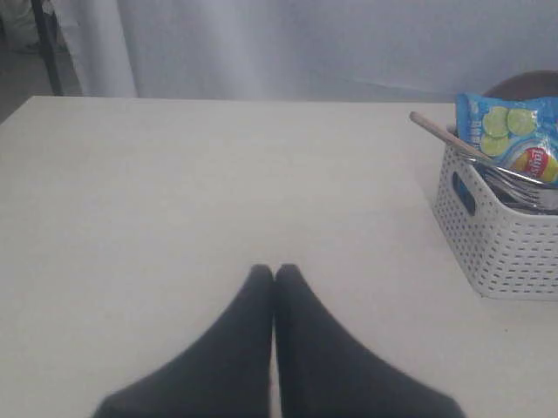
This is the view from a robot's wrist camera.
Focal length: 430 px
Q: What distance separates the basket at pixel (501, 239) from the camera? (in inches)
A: 12.7 in.
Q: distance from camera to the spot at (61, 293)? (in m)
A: 0.356 m.
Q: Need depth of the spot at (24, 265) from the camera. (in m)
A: 0.380 m.
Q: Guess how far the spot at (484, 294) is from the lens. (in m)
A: 0.356 m.
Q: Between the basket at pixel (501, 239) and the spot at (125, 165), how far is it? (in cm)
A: 40.4 cm.
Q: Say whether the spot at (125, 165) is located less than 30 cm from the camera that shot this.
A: No.
